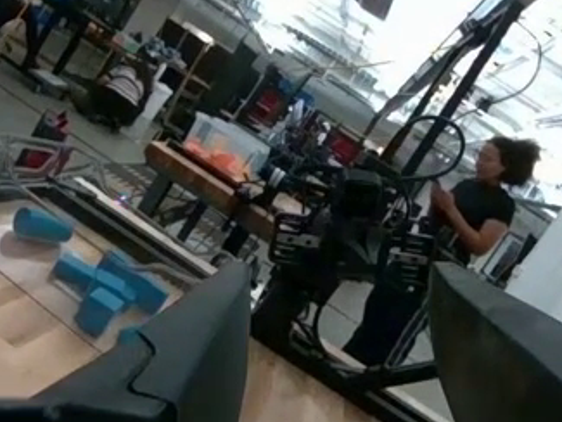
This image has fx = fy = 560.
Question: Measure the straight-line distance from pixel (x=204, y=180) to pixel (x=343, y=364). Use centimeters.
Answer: 111

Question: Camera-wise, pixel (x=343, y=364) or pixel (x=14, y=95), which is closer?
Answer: pixel (x=343, y=364)

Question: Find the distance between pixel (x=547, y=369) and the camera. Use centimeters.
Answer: 7

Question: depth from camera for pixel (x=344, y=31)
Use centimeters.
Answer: 502

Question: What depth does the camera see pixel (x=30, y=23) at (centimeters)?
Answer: 508

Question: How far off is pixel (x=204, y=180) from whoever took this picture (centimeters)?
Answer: 182

